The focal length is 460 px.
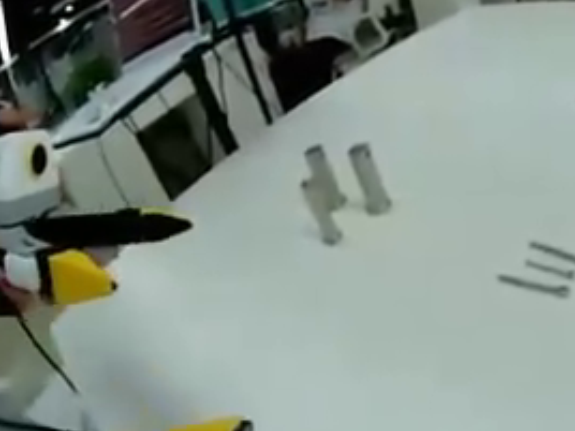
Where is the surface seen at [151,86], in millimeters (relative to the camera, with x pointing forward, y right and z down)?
(685, -228, -194)

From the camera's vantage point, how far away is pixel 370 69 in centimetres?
83.6

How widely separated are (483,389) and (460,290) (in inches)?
3.34

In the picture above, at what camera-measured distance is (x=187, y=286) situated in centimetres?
46.8

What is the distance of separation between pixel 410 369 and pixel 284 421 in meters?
0.09

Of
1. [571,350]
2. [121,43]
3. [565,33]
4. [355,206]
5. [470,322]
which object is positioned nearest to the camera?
[571,350]

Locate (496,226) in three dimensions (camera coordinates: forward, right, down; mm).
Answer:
(333, 163, 8)

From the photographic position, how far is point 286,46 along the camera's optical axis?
2484mm

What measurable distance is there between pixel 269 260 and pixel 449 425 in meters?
0.25

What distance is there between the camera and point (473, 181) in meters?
0.40

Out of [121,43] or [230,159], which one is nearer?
[230,159]

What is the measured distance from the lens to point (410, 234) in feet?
1.22

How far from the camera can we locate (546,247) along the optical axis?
0.29 metres

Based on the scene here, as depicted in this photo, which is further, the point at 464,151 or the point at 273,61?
the point at 273,61

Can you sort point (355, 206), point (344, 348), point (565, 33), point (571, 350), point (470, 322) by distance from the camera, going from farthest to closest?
1. point (565, 33)
2. point (355, 206)
3. point (344, 348)
4. point (470, 322)
5. point (571, 350)

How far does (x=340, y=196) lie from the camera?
1.497ft

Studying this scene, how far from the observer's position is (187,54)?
2.315 ft

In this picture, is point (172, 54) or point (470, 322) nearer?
point (470, 322)

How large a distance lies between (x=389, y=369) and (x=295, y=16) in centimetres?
257.1

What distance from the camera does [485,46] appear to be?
725mm

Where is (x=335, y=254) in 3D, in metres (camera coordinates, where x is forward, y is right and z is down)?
(0.396, 0.042, 0.033)

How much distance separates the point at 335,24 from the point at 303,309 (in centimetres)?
240.7

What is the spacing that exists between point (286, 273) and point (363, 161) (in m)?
0.12
